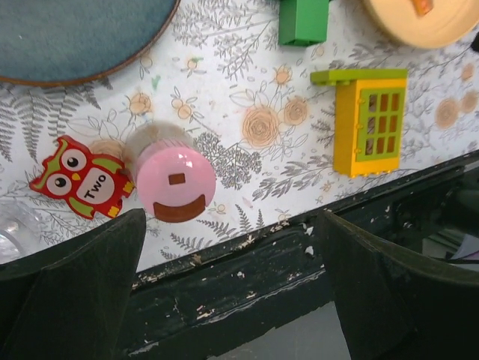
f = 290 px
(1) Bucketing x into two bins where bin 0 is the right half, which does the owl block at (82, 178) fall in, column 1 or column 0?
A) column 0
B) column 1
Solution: B
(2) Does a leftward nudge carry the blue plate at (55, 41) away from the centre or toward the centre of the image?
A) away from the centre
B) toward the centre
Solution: A
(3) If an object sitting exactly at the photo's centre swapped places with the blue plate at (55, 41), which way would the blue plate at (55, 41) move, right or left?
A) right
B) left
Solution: A
